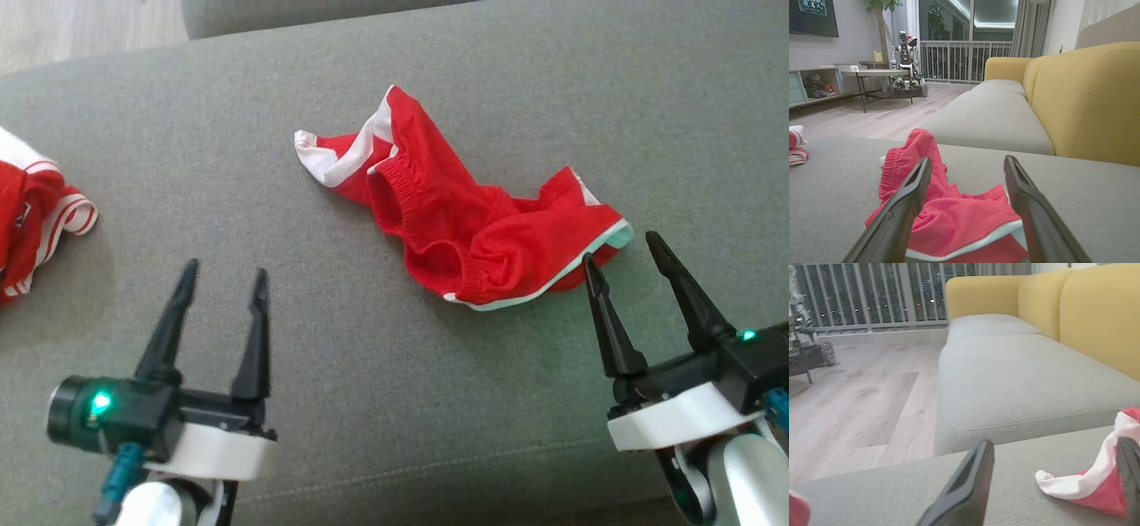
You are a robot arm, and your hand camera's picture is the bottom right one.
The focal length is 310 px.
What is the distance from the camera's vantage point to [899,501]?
0.40 m

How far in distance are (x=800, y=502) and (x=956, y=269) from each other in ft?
12.51

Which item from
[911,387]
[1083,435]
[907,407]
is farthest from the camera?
[911,387]

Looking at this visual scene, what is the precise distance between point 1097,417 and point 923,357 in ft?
7.85

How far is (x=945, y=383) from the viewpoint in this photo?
97.2 cm

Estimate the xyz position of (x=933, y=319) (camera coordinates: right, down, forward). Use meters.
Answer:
(-0.348, -0.897, 3.974)

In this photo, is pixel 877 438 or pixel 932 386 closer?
pixel 877 438

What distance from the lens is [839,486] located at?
454 millimetres

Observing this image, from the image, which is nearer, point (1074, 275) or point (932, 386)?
point (1074, 275)

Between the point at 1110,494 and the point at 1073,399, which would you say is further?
the point at 1073,399

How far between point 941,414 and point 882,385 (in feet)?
5.12

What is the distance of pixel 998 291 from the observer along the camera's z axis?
276.1 cm

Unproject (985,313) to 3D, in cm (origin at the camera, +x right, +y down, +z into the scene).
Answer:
(18.8, -71.6, 283.1)

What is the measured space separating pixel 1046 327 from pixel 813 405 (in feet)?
4.59

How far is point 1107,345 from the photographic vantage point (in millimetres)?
1043

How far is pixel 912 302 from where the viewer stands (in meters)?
3.92

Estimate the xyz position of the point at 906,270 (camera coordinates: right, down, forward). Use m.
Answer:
(-0.625, -1.381, 3.786)

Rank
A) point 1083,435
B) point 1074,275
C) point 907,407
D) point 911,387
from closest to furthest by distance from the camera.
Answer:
point 1083,435 < point 1074,275 < point 907,407 < point 911,387

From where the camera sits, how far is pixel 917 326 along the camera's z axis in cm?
399.4

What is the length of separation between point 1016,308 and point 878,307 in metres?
1.84

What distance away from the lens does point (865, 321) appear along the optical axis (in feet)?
13.07

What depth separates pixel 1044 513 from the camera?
31.6cm

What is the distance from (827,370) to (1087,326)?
2.21m
